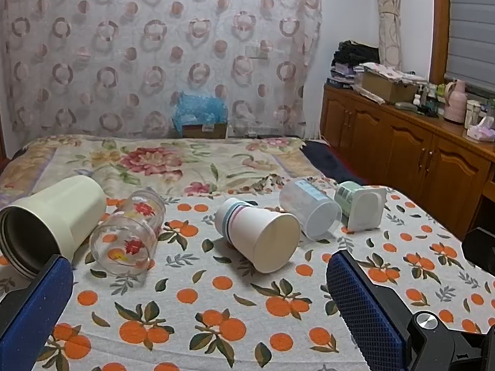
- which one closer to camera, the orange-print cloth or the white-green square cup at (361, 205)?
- The orange-print cloth
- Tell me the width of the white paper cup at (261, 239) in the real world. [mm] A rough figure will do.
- 57 mm
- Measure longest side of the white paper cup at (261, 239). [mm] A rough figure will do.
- 99 mm
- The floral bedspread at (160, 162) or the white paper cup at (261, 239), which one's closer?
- The white paper cup
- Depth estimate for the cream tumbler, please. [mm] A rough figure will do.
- 274 mm
